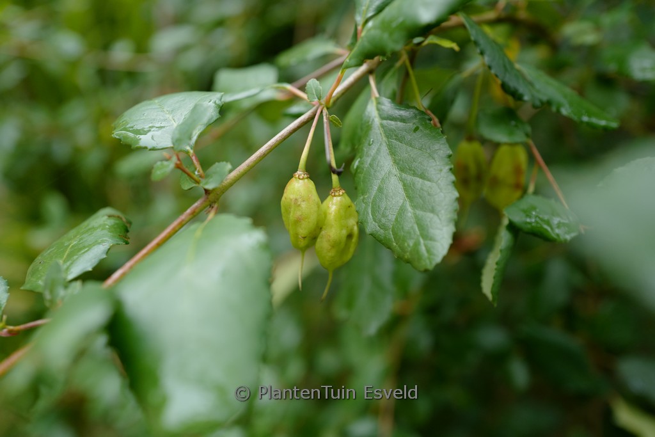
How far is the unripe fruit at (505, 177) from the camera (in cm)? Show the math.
Edges: (515, 143), (500, 211)
Physical size ≈ 4.2 cm
Apparent size = √((515 - 500)² + (211 - 143)²) = 70 px
Focal length ≈ 510 px
Depth = focal length × physical size / apparent size = 510 × 4.2 / 70 = 30.6 cm
